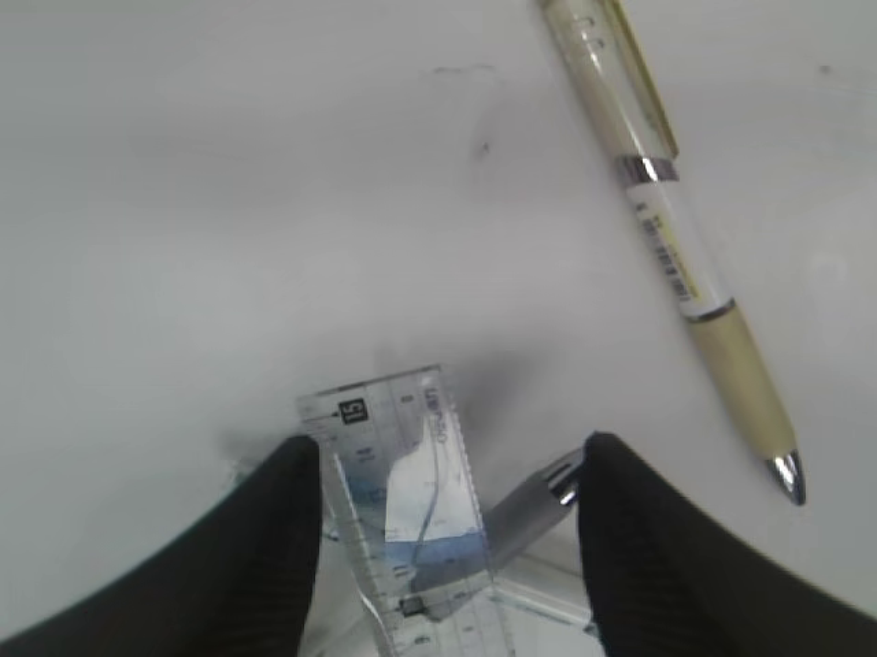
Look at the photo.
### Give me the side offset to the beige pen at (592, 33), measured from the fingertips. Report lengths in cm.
right by 3.0

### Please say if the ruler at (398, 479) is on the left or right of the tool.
left

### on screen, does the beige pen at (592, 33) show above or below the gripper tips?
above

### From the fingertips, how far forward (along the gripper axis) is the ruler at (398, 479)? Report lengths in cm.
0.9

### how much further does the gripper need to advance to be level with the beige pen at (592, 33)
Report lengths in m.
0.054

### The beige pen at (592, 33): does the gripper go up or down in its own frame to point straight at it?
up

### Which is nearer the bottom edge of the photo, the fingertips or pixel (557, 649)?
pixel (557, 649)

